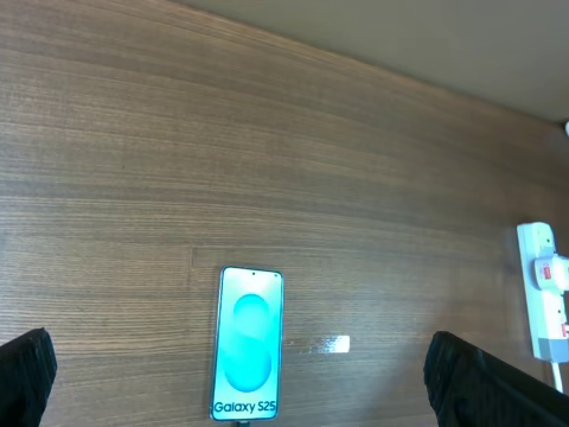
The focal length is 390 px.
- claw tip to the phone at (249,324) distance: 30.1cm.
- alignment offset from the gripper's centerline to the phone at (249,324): Right: 0.4cm, then down: 19.7cm.
